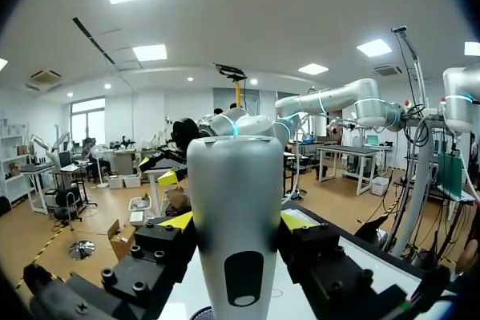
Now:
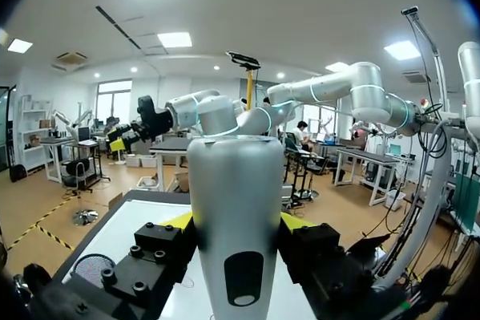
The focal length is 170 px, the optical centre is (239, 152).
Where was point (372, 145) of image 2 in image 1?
[348, 138]
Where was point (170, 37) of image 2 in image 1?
[145, 50]
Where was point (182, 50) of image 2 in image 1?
[156, 64]
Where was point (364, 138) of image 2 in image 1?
[339, 132]
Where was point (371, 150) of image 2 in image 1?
[348, 143]
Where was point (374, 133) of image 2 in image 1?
[352, 127]
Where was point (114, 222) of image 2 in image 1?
hidden
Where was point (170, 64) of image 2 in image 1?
[144, 78]
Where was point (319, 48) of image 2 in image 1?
[292, 52]
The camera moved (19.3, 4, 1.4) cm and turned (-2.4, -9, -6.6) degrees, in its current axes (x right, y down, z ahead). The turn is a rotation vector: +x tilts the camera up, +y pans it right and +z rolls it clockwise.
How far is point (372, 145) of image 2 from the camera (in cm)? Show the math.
Match in image 1: (348, 138)
Lens distortion: too large to triangulate
Depth by eye ≈ 457.7 cm
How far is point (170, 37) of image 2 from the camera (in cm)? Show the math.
Match in image 1: (145, 50)
Lens distortion: too large to triangulate
Depth by eye ≈ 232.9 cm
